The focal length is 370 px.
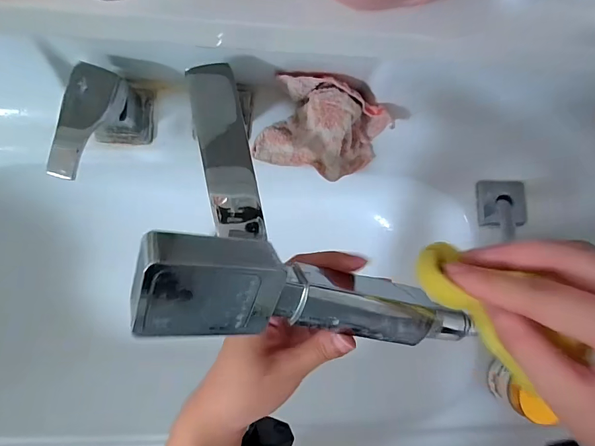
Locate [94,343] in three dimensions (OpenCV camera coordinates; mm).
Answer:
(-310, 184, 566)

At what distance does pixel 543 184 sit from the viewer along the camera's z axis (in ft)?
1.469

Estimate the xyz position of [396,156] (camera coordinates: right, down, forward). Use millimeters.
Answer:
(128, -85, 473)

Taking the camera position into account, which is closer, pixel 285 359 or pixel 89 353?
pixel 285 359

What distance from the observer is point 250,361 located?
0.218 meters

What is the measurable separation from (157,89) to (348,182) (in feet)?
0.854

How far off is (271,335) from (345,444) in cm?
29.2

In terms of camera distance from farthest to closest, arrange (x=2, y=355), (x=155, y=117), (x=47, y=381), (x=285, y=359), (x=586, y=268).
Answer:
1. (x=47, y=381)
2. (x=2, y=355)
3. (x=155, y=117)
4. (x=285, y=359)
5. (x=586, y=268)

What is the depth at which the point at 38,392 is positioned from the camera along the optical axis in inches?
19.62

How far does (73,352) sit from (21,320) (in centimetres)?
8.9

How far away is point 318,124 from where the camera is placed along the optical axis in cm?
37.6

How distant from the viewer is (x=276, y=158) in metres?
0.434

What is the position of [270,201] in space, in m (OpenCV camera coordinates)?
(-0.037, -0.029, 0.498)

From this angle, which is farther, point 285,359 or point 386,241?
point 386,241

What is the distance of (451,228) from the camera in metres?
0.465

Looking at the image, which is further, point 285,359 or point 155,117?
point 155,117

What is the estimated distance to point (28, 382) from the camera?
490mm

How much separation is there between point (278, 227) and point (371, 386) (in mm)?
231

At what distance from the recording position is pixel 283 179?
1.623 feet

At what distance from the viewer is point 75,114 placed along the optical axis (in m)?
0.326

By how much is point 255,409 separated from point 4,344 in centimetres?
43.0

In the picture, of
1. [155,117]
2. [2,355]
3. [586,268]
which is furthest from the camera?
[2,355]

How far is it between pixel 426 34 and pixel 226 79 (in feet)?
0.773
